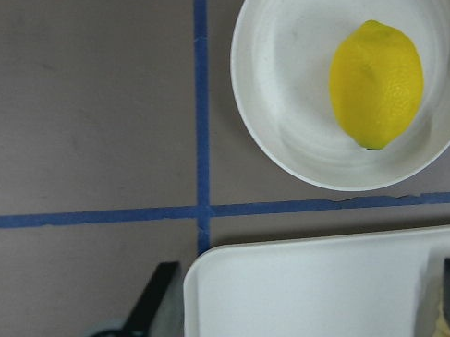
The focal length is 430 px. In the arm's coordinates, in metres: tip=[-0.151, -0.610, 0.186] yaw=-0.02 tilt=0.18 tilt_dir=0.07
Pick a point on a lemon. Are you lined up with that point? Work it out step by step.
Lemon: pixel (375, 69)
Going straight down, the gripper lands at: (251, 166)
Offset right in the picture: about 0.076 m
Offset up in the picture: about 0.076 m
Picture right, in the arm's axes = (cos(yaw), sin(yaw)) = (cos(-0.02), sin(-0.02)) = (1.000, -0.020)
Picture up, in the arm's axes = (-sin(yaw), cos(yaw)) = (0.020, 1.000)
Move = offset right * picture right + offset up * picture up = 0.076 * (1.000, -0.020) + 0.076 * (0.020, 1.000) = (0.078, 0.074) m
Goal = tip + move = (-0.151, -0.610) + (0.078, 0.074) = (-0.073, -0.536) m
Length of the move = sqrt(0.078^2 + 0.074^2) = 0.108 m
Lined up (within 0.02 m)? 0.108 >= 0.02, so no
